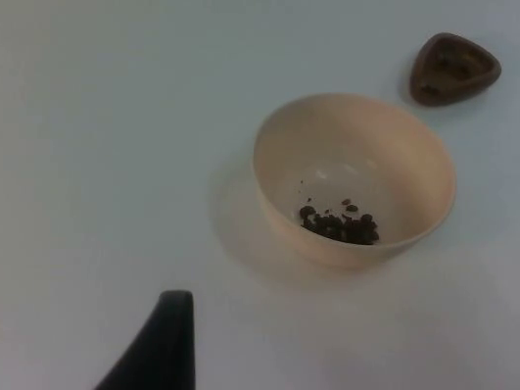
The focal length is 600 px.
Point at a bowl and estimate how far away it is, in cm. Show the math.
Pixel: (383, 145)
Edges: (267, 218), (430, 131)
Span in pixels = sqrt((430 - 267)**2 + (218 - 131)**2) = 185 px
True span ~ 14.4 cm
Depth = focal length * true span / span in pixels = 600 * 14.4 / 185 = 46.7 cm
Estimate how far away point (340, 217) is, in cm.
48.2
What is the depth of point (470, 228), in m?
0.484
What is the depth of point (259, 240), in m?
0.471
